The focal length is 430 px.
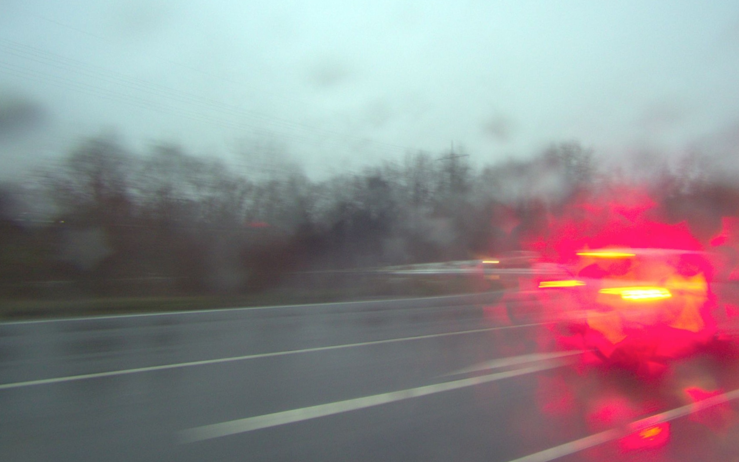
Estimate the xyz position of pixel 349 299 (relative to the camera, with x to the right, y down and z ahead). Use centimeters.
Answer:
(-46, 158, 1026)

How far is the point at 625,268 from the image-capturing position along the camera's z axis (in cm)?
538

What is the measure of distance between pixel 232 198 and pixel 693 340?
926 inches

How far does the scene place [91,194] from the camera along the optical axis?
54.4 feet

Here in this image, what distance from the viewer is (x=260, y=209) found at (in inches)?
931

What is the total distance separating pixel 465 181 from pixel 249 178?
32.3 metres

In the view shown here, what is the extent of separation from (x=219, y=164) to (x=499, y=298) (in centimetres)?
1653

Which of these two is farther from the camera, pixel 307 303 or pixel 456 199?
pixel 456 199

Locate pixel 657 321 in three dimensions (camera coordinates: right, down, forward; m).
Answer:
(3.71, 1.13, 5.32)

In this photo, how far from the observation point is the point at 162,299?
9.43 m

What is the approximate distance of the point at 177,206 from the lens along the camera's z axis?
1921 cm

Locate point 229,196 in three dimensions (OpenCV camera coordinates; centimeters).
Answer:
(-810, -190, 2516)

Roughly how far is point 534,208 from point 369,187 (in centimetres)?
2586

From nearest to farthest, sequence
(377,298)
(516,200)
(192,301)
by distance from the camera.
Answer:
(192,301), (377,298), (516,200)

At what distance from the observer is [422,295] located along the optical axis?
11.6m

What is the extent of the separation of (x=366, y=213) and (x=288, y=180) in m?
23.0

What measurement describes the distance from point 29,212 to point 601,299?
19.1 m

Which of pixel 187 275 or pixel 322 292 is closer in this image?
pixel 322 292

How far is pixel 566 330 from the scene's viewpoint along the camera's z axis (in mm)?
5691

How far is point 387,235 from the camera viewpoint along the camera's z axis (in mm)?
48363

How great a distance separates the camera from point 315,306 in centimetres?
842

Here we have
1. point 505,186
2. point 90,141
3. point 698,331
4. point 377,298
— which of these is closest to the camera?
point 698,331

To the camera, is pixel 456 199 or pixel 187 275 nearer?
pixel 187 275
